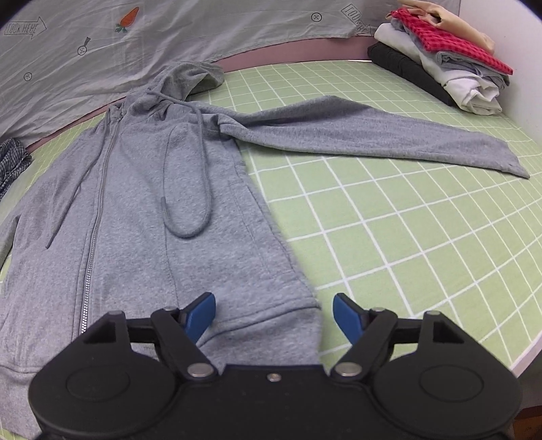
Tell me the distance from the camera to the spot at (368, 346). Tell me briefly.
About 66 mm.
Tell me the distance from the camera to the spot at (329, 117). Answer in a sentence.
I'd say 314 mm.
Do you think the spot at (402, 361) or the spot at (214, 125) is closer to the camera? Answer in a sentence.
The spot at (402, 361) is the nearer one.
farther from camera: the spot at (101, 226) than the spot at (475, 283)? Return a boolean.
True
How far does the spot at (214, 227) lie from the point of view of this shot? Tell me briefly.
Looks like 210 mm.
how far the spot at (329, 117) from the spot at (101, 226)
Answer in a sentence.
The distance is about 312 mm.
